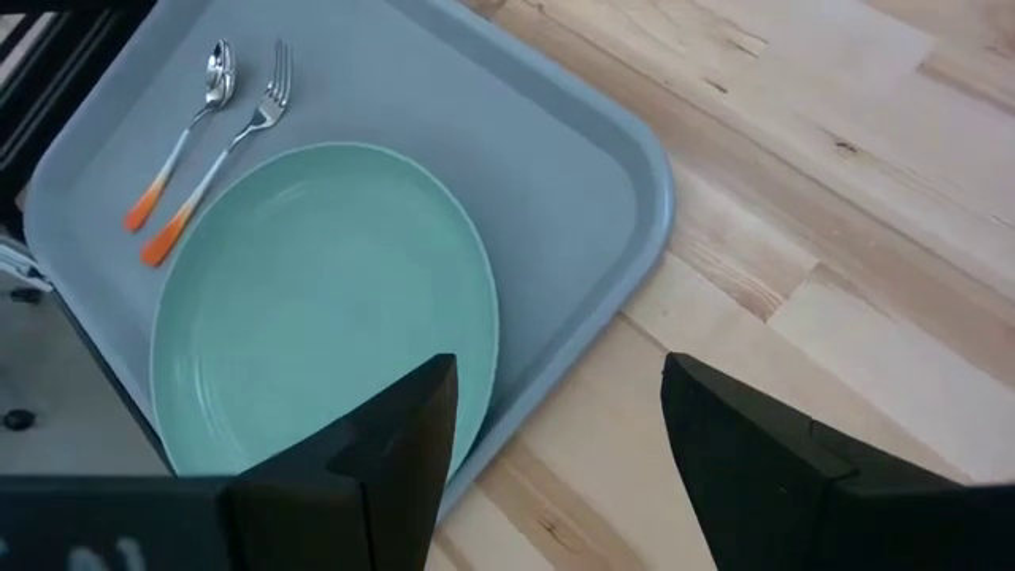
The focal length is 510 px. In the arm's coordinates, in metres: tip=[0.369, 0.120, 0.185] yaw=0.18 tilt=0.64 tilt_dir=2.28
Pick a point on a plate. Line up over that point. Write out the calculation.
Plate: pixel (329, 283)
Going straight down, the gripper lands at: (652, 381)
Gap right in the image ≈ -0.210 m
Gap up in the image ≈ 0.067 m
Image right, in the arm's axes = (cos(yaw), sin(yaw)) = (cos(0.18), sin(0.18)) = (0.984, 0.179)
Image up, in the arm's axes = (-sin(yaw), cos(yaw)) = (-0.179, 0.984)
Move = gap right · image right + gap up · image up = -0.210 · (0.984, 0.179) + 0.067 · (-0.179, 0.984) = (-0.219, 0.028) m
Goal = tip + move = (0.369, 0.120) + (-0.219, 0.028) = (0.150, 0.148) m
Distance to move = √((-0.219)² + 0.028²) = 0.221 m
Lined up to begin with (within 0.02 m)? 0.221 ≥ 0.02, so no
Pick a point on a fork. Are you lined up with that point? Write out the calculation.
Fork: pixel (273, 103)
Going straight down, the gripper lands at: (652, 381)
Gap right in the image ≈ -0.268 m
Gap up in the image ≈ 0.208 m
Image right, in the arm's axes = (cos(yaw), sin(yaw)) = (cos(0.18), sin(0.18)) = (0.984, 0.179)
Image up, in the arm's axes = (-sin(yaw), cos(yaw)) = (-0.179, 0.984)
Move = gap right · image right + gap up · image up = -0.268 · (0.984, 0.179) + 0.208 · (-0.179, 0.984) = (-0.301, 0.157) m
Goal = tip + move = (0.369, 0.120) + (-0.301, 0.157) = (0.068, 0.277) m
Distance to move = √((-0.301)² + 0.157²) = 0.339 m
Lined up (within 0.02 m)? 0.339 ≥ 0.02, so no
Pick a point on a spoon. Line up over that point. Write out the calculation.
Spoon: pixel (219, 72)
Going straight down, the gripper lands at: (652, 381)
Gap right in the image ≈ -0.312 m
Gap up in the image ≈ 0.238 m
Image right, in the arm's axes = (cos(yaw), sin(yaw)) = (cos(0.18), sin(0.18)) = (0.984, 0.179)
Image up, in the arm's axes = (-sin(yaw), cos(yaw)) = (-0.179, 0.984)
Move = gap right · image right + gap up · image up = -0.312 · (0.984, 0.179) + 0.238 · (-0.179, 0.984) = (-0.350, 0.178) m
Goal = tip + move = (0.369, 0.120) + (-0.350, 0.178) = (0.019, 0.298) m
Distance to move = √((-0.350)² + 0.178²) = 0.393 m
Lined up to begin with (within 0.02 m)? 0.393 ≥ 0.02, so no
